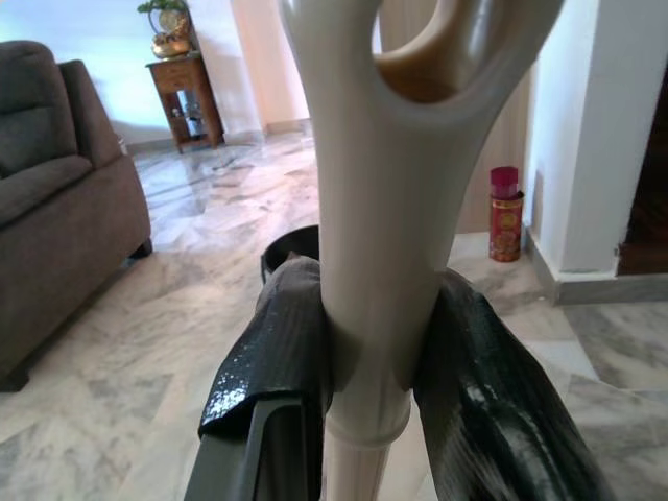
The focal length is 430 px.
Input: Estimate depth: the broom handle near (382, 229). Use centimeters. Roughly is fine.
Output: ~6 cm
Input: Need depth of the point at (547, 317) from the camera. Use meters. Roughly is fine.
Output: ~1.12 m
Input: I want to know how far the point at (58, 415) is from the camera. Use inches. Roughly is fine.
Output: ~44 in
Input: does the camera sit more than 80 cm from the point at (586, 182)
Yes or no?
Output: Yes
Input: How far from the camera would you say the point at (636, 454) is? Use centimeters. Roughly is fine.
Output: ~82 cm
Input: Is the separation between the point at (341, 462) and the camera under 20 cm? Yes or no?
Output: Yes
